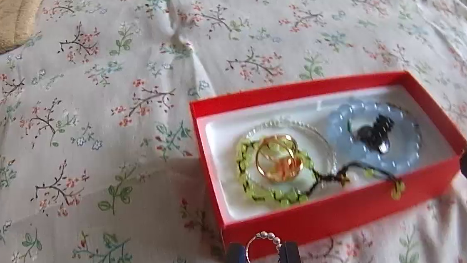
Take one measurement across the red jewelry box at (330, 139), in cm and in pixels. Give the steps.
Real size ≈ 10.9 cm
Endpoints: (320, 79), (347, 230)
Size in the image = √((347 − 320)² + (230 − 79)²) = 153 px
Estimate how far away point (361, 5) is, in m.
0.366
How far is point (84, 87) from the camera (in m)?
0.265
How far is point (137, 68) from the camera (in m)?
0.280
